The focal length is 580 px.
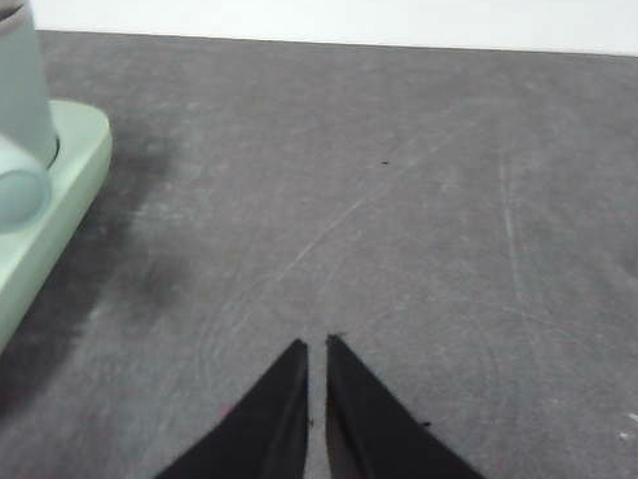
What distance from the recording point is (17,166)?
0.206 meters

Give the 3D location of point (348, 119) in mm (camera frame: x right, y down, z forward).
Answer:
(27, -109, 528)

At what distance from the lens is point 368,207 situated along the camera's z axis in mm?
413

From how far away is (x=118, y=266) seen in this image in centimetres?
34.7

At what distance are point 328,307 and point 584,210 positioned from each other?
0.219 meters

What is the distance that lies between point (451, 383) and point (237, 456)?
0.229 m

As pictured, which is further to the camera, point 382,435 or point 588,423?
point 588,423

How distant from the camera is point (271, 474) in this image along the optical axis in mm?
79

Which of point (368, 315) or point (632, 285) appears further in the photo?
point (632, 285)

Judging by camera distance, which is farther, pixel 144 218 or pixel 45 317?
pixel 144 218

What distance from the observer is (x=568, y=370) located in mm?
302

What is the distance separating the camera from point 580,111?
571 mm

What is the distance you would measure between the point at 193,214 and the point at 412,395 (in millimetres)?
193

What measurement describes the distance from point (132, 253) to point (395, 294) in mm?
161

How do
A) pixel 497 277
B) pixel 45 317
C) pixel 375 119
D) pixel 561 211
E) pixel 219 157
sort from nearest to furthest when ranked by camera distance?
pixel 45 317, pixel 497 277, pixel 561 211, pixel 219 157, pixel 375 119

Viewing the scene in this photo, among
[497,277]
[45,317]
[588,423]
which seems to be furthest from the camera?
[497,277]

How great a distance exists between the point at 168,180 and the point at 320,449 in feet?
0.799

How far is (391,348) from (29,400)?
0.572 feet

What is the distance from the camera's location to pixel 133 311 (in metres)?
0.318

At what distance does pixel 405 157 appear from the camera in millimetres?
476

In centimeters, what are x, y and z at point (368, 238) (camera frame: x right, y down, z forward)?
(3.2, 0.0, 38.3)

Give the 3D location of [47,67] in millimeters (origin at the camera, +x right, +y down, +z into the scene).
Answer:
(-275, -174, 585)

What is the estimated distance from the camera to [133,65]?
60.6 centimetres
